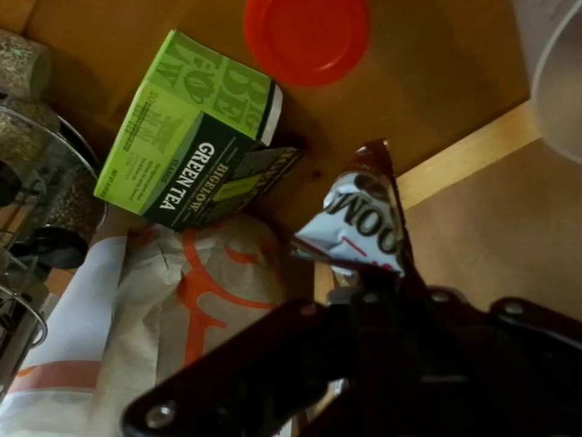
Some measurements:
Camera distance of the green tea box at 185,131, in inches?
12.8 in
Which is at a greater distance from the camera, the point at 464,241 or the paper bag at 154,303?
The paper bag at 154,303
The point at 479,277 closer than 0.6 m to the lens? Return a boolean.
True
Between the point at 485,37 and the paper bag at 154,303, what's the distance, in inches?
13.6 in
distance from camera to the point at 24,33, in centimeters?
35.2 cm
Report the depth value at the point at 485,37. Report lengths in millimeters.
318 mm
